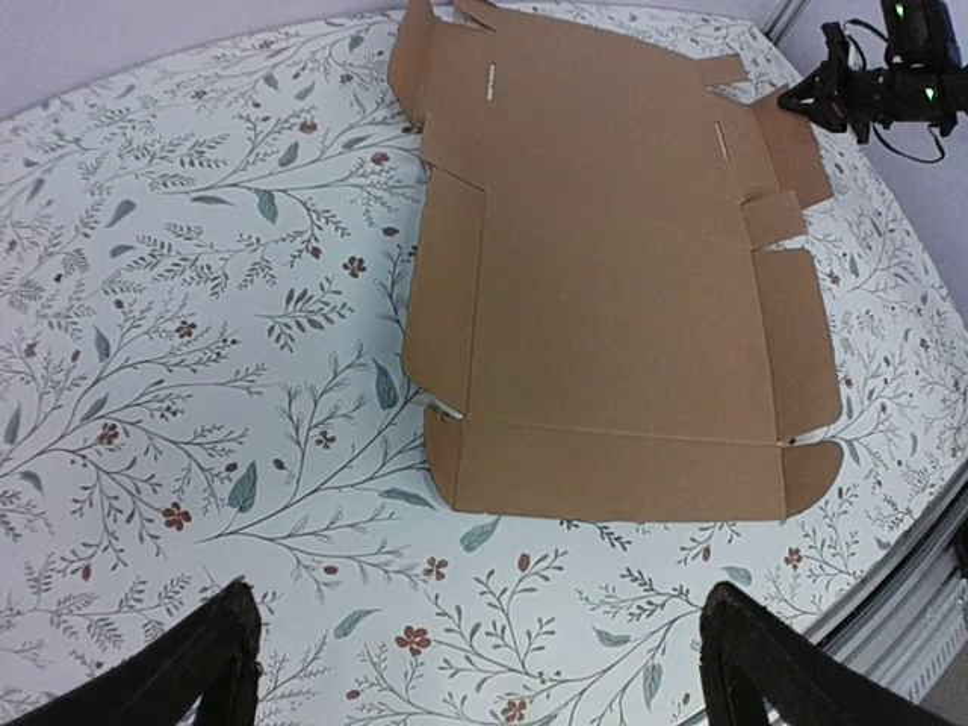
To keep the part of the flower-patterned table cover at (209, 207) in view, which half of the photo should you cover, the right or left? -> right
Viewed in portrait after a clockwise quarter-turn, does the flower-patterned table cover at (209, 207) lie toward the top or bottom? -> top
